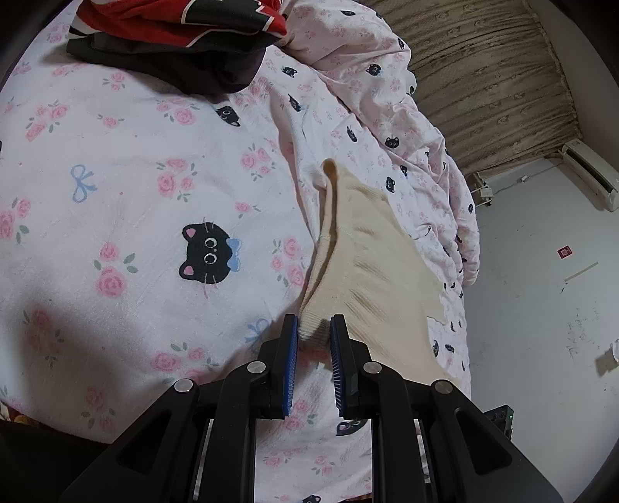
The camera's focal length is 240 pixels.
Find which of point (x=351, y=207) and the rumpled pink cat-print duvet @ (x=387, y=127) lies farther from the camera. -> The rumpled pink cat-print duvet @ (x=387, y=127)
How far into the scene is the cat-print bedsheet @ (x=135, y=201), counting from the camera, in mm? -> 82 mm
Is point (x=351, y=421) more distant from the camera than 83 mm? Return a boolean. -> True
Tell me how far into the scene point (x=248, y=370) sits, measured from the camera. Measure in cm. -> 7.4 cm
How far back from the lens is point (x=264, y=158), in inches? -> 6.2 in
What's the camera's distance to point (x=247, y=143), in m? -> 0.147 m
